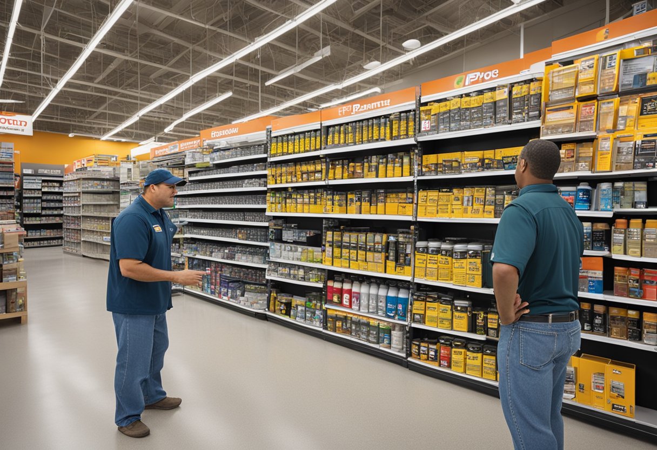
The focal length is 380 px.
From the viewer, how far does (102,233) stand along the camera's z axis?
12.9 m

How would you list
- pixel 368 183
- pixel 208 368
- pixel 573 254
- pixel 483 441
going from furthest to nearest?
pixel 368 183, pixel 208 368, pixel 483 441, pixel 573 254

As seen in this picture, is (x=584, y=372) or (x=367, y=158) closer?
(x=584, y=372)

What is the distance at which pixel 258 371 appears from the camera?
3.89 metres

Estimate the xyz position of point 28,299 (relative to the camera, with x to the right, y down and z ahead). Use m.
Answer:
(-5.44, 1.36, 6.96)

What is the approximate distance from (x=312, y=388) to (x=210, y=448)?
1.11 metres

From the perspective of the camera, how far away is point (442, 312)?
3.76 metres

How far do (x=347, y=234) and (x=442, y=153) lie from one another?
143 centimetres

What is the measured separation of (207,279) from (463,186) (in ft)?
16.3

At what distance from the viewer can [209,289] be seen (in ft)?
23.1

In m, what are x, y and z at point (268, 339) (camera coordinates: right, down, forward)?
(-0.77, 1.46, 4.89)

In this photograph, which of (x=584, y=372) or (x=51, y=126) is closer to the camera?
(x=584, y=372)

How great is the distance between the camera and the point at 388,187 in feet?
16.0

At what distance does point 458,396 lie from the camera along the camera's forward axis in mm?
3424

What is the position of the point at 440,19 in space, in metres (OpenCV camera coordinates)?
(3.07, -5.63, 10.51)

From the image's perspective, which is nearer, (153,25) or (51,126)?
(153,25)

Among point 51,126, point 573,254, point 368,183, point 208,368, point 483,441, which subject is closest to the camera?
point 573,254

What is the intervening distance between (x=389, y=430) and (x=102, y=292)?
22.9 ft

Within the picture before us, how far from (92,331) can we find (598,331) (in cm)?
574

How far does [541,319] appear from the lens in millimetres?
1657

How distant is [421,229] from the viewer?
4152 mm

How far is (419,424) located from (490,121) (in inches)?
105

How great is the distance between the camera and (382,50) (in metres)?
12.4
